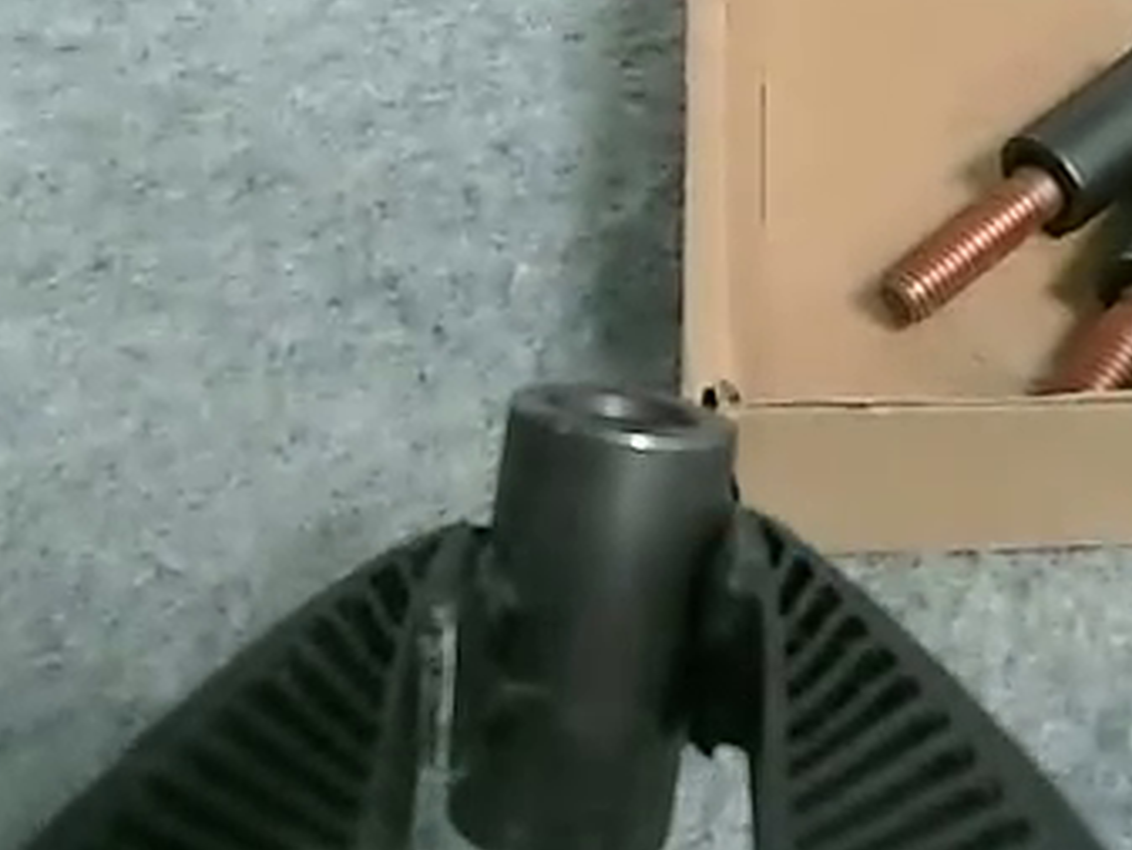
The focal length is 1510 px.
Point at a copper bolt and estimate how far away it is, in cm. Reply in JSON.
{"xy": [979, 236], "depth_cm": 23.1}
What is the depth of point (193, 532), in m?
0.229
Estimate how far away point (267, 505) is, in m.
0.230
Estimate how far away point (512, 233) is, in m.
0.259
